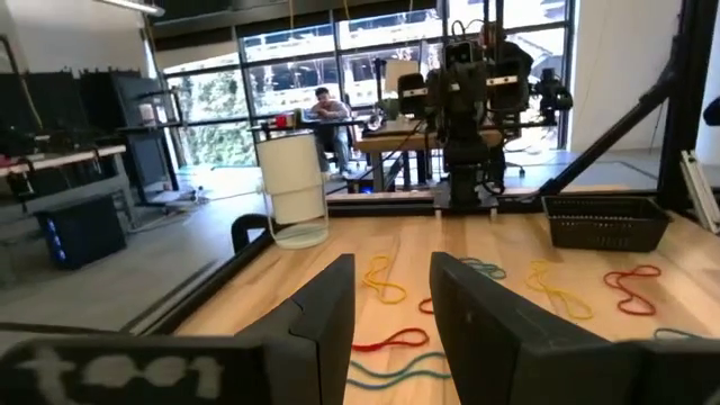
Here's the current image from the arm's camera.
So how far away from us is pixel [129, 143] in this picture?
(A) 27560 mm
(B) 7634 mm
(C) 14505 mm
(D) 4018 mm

(D)

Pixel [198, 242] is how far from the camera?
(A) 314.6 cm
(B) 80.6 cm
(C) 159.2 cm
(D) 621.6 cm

(A)

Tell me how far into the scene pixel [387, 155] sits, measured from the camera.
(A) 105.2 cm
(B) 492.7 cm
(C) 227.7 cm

(C)

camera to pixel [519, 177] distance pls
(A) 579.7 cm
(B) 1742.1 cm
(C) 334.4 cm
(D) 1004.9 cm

(C)

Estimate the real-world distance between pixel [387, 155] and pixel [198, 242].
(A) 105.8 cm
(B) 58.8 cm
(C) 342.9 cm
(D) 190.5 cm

(D)

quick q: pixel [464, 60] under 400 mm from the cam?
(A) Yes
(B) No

(B)

